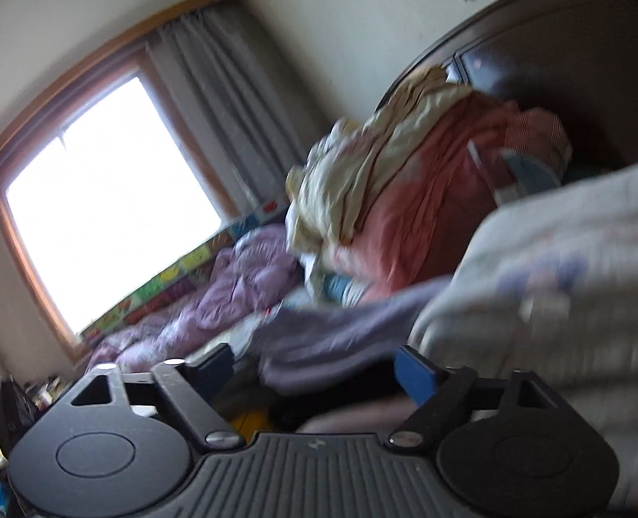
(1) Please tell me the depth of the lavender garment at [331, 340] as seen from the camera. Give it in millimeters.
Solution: 352
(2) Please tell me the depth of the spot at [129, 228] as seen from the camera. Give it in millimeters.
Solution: 1673
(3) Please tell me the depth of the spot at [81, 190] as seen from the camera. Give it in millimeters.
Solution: 1567
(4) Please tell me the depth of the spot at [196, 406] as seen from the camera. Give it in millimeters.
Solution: 66
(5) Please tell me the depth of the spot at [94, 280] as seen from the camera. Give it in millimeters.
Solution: 1594
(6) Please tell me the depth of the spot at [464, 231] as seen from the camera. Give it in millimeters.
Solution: 428
